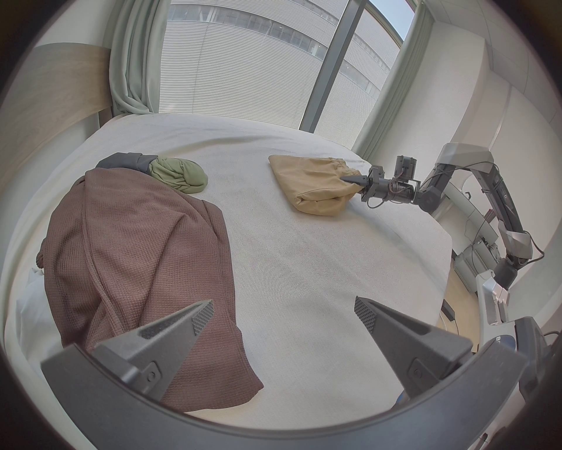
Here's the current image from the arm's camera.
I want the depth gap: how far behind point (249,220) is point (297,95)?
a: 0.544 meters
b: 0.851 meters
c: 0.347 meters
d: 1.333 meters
b
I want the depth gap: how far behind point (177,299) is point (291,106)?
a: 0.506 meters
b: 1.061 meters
b
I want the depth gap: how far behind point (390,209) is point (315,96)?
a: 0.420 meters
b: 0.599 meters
b
